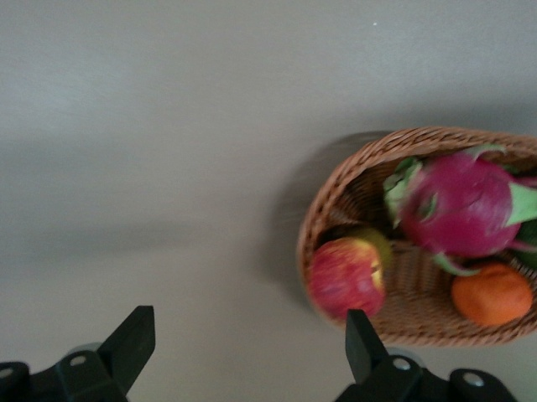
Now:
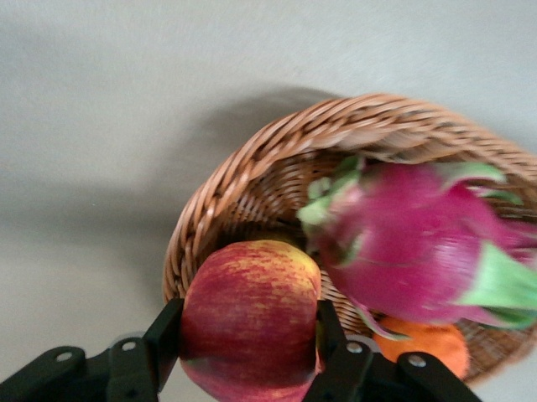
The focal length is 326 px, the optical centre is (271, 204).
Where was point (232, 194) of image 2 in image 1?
[328, 208]
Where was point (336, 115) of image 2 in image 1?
[375, 150]
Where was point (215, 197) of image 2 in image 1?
[318, 212]
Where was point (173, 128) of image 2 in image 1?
[281, 179]
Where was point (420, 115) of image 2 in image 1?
[428, 135]
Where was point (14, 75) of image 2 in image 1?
[198, 175]
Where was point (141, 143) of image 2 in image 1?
[265, 193]
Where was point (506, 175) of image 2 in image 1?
[506, 152]
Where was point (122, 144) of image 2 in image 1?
[254, 196]
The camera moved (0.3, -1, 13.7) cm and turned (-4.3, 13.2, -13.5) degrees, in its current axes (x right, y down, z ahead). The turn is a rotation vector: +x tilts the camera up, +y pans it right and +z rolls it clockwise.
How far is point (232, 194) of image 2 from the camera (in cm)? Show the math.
Same point in image 1: (328, 208)
Lens distortion: small
Without the rotation = (328, 208) rotated by (4.3, -13.2, 13.5) degrees = (253, 188)
Shift in x = 253 − 232 = 21 px
Pixels from centre = 253 − 271 = -18 px
Depth = (focal length × move right − pixels from centre × move ahead) / shift = (326 × 0.3 − (-18) × 13.7) / 21 = (97.8 − (-246.6)) / 21 = 344.4 / 21 = 16.4 cm
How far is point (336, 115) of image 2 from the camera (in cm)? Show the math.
Same point in image 1: (375, 150)
Lens distortion: small
Without the rotation = (375, 150) rotated by (4.3, -13.2, 13.5) degrees = (310, 144)
Shift in y = 144 − 115 = 29 px
Pixels from centre = 144 − 204 = -60 px
Depth = (focal length × move down − pixels from centre × move ahead) / shift = (326 × (-1) − (-60) × 13.7) / 29 = (-326 − (-822)) / 29 = 496 / 29 = 17.1 cm
